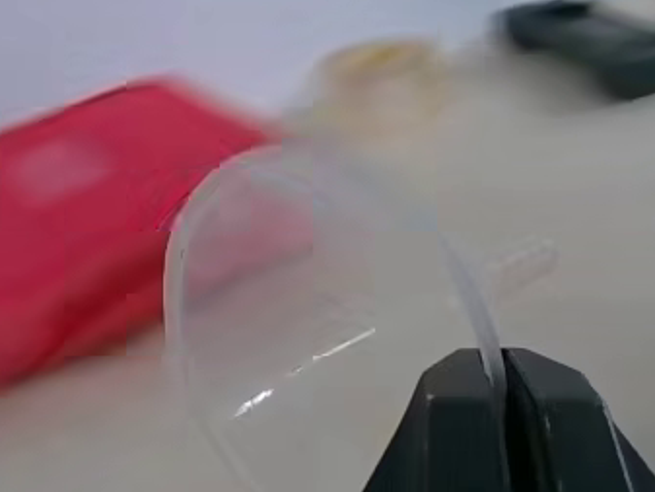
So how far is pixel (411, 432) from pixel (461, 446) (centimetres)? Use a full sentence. The vector from pixel (411, 432) to pixel (461, 446) has a length of 0.6 cm.
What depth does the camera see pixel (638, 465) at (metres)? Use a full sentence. In this image, the depth of pixel (638, 465) is roughly 0.065 m.
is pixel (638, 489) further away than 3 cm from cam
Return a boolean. True
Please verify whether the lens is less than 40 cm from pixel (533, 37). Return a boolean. False
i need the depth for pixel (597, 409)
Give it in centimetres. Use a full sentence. From the lens, pixel (597, 409) is about 7.1 cm away.
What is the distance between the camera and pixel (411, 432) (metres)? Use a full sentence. Pixel (411, 432) is at a depth of 0.070 m.
